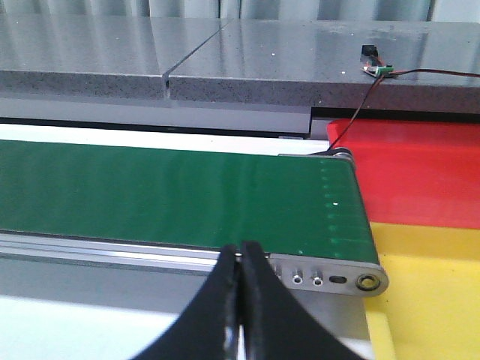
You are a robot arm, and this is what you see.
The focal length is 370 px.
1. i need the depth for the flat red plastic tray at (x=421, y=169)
491 millimetres, roughly.
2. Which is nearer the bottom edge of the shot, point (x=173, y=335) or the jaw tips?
Point (x=173, y=335) is closer to the bottom edge than the jaw tips.
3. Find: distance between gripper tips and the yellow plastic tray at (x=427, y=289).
264 millimetres.
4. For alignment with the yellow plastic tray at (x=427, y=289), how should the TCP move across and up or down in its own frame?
Shift 157 millimetres right and 134 millimetres down.
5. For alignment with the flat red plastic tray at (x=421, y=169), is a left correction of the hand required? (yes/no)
no
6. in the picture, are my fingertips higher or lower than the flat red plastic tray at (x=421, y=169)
In the picture, the fingertips appear lower than the flat red plastic tray at (x=421, y=169).
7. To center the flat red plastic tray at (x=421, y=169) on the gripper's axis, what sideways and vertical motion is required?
It's 236 millimetres right and 98 millimetres down.
